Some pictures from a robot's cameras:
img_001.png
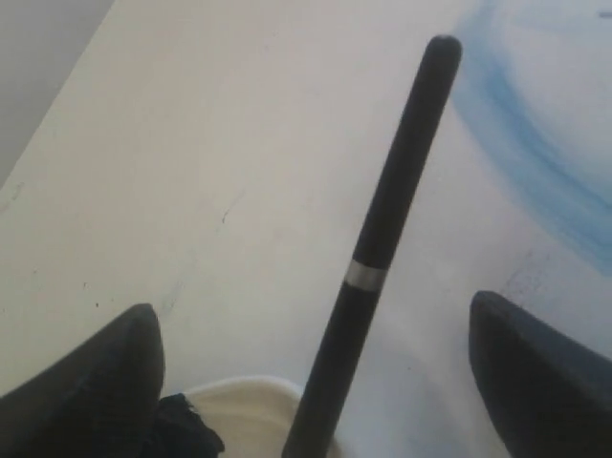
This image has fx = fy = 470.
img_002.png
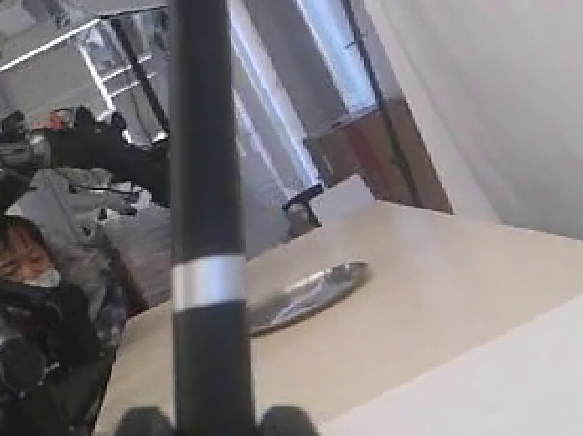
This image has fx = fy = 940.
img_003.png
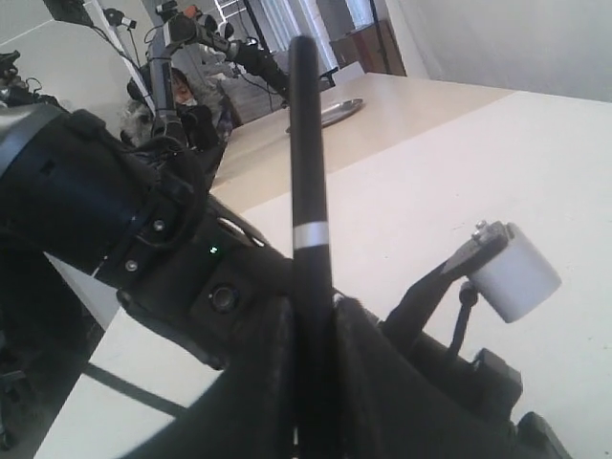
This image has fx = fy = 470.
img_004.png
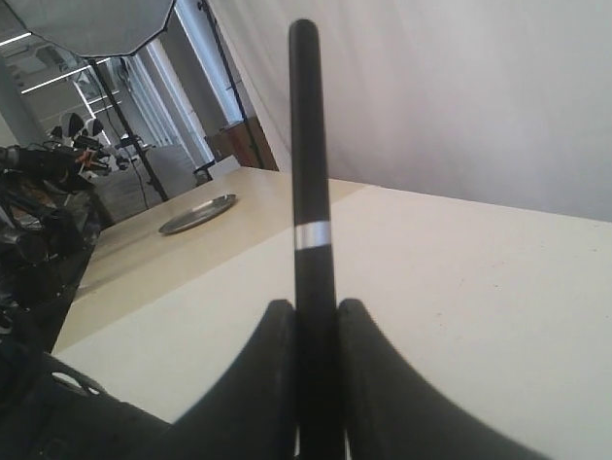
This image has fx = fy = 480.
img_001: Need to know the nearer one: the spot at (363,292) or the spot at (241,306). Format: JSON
{"value": "spot at (363,292)"}
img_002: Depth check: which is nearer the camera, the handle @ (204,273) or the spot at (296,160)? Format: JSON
{"value": "handle @ (204,273)"}
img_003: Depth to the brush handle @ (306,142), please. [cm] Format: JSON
{"value_cm": 11.9}
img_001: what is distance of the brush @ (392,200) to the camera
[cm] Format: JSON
{"value_cm": 11.1}
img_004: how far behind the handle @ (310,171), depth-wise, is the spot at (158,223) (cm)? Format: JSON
{"value_cm": 168.1}
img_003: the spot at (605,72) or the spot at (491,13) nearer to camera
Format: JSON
{"value": "spot at (605,72)"}
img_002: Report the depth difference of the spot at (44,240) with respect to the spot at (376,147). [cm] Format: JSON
{"value_cm": -71.8}
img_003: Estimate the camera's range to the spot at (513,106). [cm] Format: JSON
{"value_cm": 82.1}
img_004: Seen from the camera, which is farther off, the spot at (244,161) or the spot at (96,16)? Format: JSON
{"value": "spot at (244,161)"}
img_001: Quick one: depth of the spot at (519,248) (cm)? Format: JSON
{"value_cm": 13.3}
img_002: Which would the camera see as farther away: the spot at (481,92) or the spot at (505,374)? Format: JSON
{"value": "spot at (481,92)"}
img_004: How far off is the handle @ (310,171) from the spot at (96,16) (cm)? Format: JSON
{"value_cm": 250.3}
